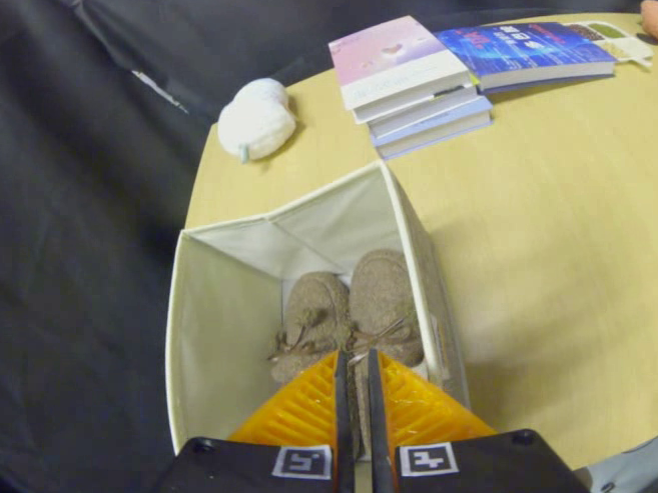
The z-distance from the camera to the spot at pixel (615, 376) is 20 centimeters.
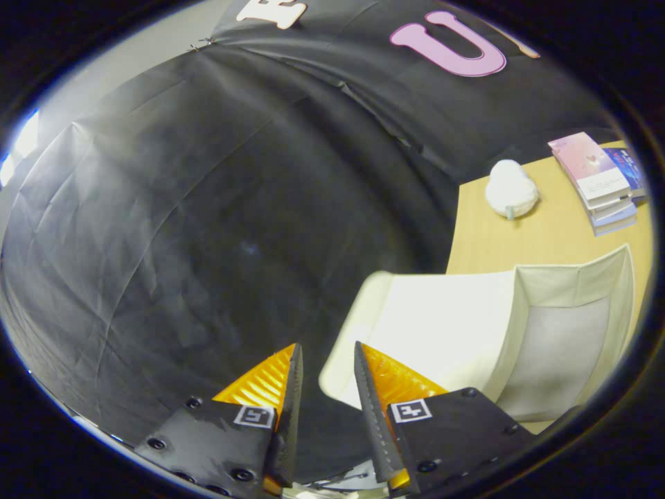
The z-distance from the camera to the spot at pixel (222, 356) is 39 centimeters.
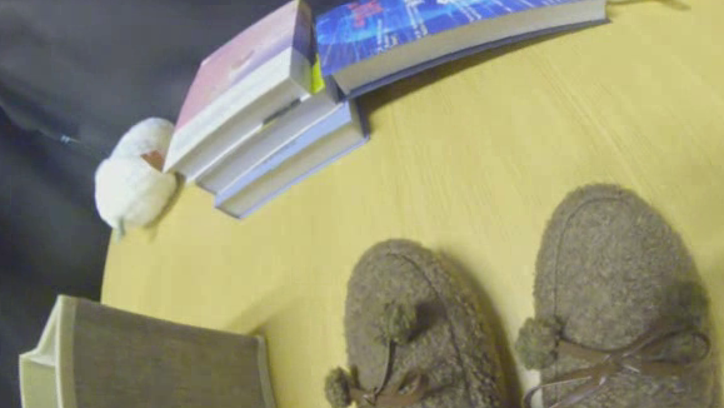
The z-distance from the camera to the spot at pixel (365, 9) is 41 centimeters.
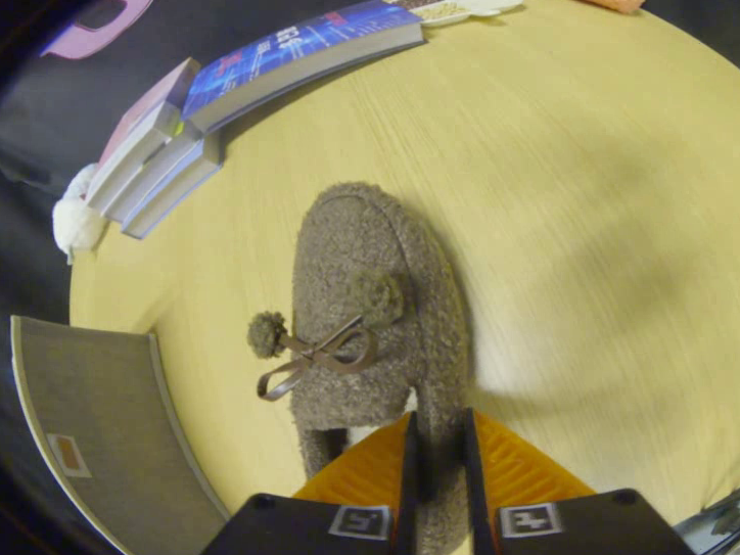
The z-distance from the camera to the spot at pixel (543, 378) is 16 centimeters.
